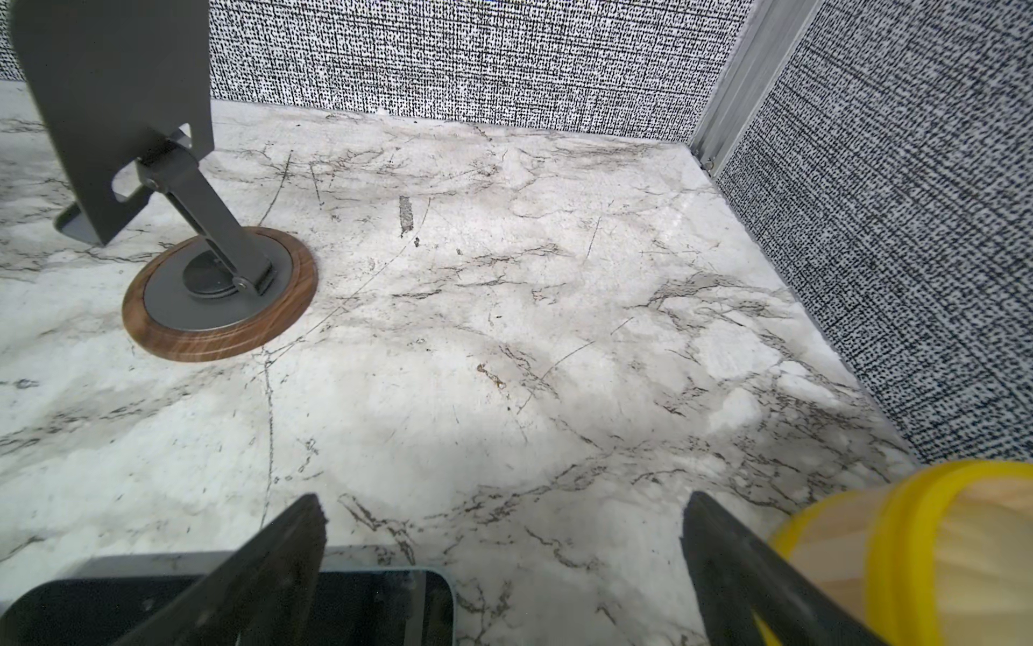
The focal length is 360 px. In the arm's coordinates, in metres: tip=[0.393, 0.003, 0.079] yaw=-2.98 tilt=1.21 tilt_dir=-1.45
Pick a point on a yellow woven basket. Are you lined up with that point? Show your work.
Yellow woven basket: pixel (921, 548)
Going straight down, the gripper lands at: (479, 566)
Gap right in the image ≈ 0.126 m
Gap up in the image ≈ -0.005 m (measured parallel to the ground, though from here the point appears above the landing spot)
Image right, in the arm's axes = (cos(yaw), sin(yaw)) = (cos(-2.98), sin(-2.98)) = (-0.987, -0.161)
Image up, in the arm's axes = (-sin(yaw), cos(yaw)) = (0.161, -0.987)
Move = gap right · image right + gap up · image up = 0.126 · (-0.987, -0.161) + (-0.005) · (0.161, -0.987) = (-0.125, -0.015) m
Target = tip + move = (0.393, 0.003) + (-0.125, -0.015) = (0.268, -0.012) m
Distance to move = √((-0.125)² + (-0.015)²) = 0.126 m
Lined up (within 0.02 m)? 0.126 ≥ 0.02, so no
